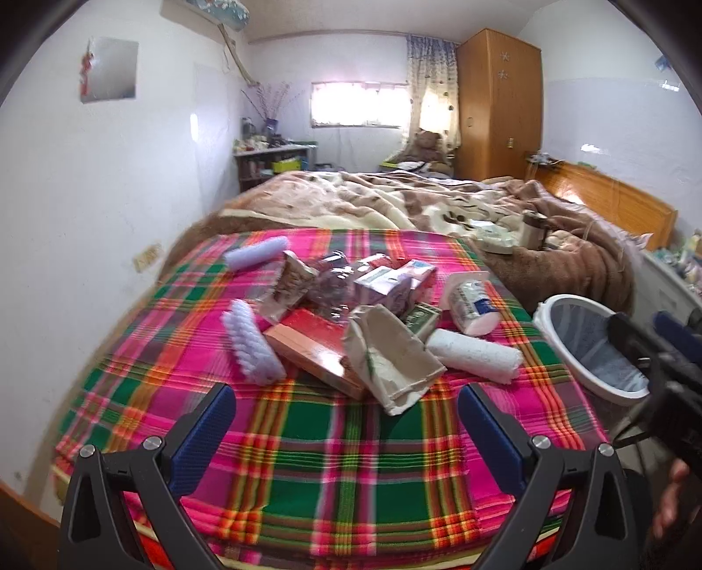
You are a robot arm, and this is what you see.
Distance from camera to the spot at column 467, row 155 minus distance to the spot at column 335, row 337: what is it? (Unit: m) No need to be exact. 1.8m
Distance from camera to the spot at column 477, row 142 minus distance to the spot at column 522, row 121: what is it? (Unit: m) No need to be exact. 0.3m
Distance from camera to the spot at column 167, row 243 minus distance to the spot at column 349, row 281: what is it? (Unit: m) No need to be exact. 1.0m
Any idea how far the spot at column 349, row 281 is from the spot at column 477, row 142? (Unit: m) No need to be exact. 2.3m
